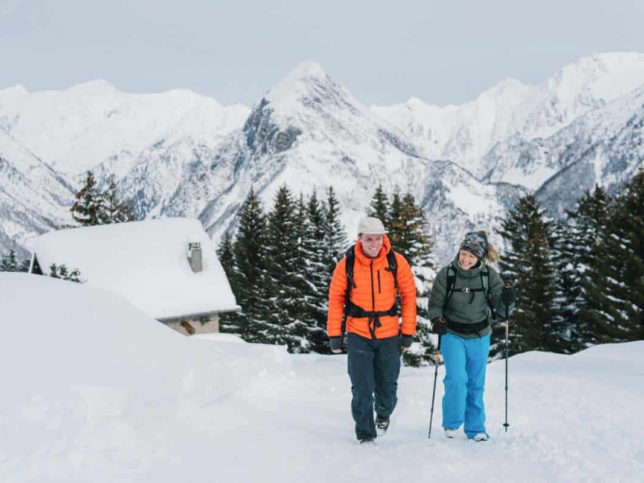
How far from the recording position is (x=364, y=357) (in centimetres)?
548

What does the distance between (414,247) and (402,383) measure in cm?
1660

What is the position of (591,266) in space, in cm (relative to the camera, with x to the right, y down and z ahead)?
(1482, 138, 2892)

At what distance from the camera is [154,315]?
2252 centimetres

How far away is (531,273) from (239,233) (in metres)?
21.7

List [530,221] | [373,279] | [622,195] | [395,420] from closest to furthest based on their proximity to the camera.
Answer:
[373,279] < [395,420] < [622,195] < [530,221]

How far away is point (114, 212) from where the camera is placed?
4018cm

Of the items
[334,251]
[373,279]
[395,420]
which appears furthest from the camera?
[334,251]

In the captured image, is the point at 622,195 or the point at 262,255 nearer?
the point at 622,195

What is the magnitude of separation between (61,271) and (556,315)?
24681 mm

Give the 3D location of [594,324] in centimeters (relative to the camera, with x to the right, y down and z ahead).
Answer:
(1364, 415, 2626)

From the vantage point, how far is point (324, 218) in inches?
1238

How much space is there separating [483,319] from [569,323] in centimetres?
2618

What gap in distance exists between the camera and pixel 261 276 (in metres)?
36.7

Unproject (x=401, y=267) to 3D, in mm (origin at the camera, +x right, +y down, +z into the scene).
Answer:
(824, 267, 5448)

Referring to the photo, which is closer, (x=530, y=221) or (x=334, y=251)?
(x=334, y=251)

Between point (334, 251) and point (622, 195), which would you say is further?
point (334, 251)

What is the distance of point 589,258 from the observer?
29782mm

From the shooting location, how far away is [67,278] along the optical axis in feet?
59.4

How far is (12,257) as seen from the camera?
180 feet

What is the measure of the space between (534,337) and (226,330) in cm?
2187

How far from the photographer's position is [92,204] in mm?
37673

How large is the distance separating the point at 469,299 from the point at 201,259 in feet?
70.5
